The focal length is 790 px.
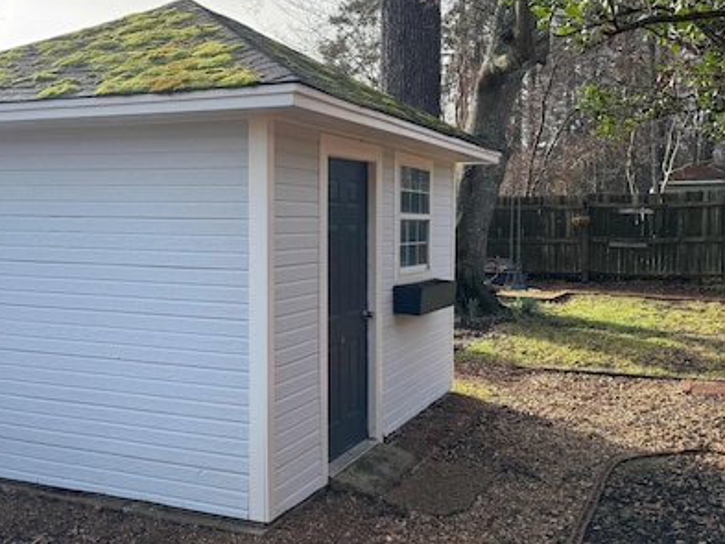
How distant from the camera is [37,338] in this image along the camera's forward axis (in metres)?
5.07

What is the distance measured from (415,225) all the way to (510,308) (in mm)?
6240

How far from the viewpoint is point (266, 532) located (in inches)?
176

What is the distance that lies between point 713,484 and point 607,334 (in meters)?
5.98

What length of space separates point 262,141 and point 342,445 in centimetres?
250

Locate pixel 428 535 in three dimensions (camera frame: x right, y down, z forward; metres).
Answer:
(0.37, 1.51, 4.64)

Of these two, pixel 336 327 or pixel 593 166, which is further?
pixel 593 166

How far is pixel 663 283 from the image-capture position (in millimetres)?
16616

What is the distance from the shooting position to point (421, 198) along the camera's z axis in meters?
7.15

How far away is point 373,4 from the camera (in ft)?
54.3

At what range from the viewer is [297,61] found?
5559 mm

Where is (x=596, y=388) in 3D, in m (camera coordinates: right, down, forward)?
(2.40, 1.19, 8.39)

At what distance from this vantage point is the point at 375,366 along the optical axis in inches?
242

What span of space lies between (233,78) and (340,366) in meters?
2.37

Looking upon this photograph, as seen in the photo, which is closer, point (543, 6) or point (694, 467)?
point (543, 6)

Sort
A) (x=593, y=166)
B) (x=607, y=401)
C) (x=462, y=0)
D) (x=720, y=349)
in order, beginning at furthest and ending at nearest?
(x=593, y=166) → (x=462, y=0) → (x=720, y=349) → (x=607, y=401)

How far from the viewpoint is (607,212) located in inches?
671

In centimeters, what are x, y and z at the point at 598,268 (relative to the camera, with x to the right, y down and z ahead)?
(496, -9, 1711)

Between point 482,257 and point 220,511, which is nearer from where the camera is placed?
point 220,511

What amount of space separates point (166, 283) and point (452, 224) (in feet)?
13.6

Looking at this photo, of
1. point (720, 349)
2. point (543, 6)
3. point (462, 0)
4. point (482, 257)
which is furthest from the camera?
point (462, 0)

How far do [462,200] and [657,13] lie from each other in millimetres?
8839

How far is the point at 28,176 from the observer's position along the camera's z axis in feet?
16.4
